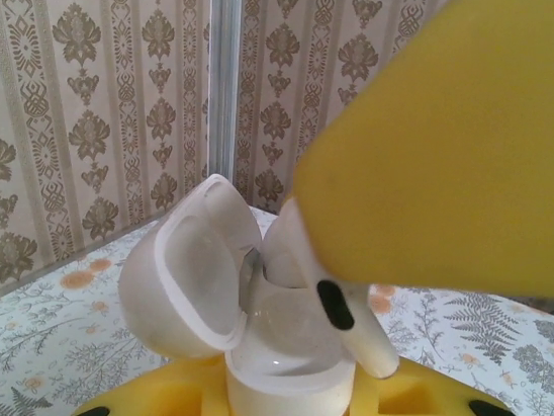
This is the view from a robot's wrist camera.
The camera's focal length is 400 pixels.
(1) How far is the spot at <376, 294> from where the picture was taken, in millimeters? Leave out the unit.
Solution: 566
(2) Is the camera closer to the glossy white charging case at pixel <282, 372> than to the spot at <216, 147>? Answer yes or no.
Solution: yes
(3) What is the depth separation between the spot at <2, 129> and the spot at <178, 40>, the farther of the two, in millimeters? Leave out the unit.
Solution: 195
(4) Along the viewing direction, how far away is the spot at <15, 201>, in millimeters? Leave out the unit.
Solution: 510
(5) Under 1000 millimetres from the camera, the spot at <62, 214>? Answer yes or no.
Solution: yes
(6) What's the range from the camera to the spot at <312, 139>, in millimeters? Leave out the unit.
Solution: 731
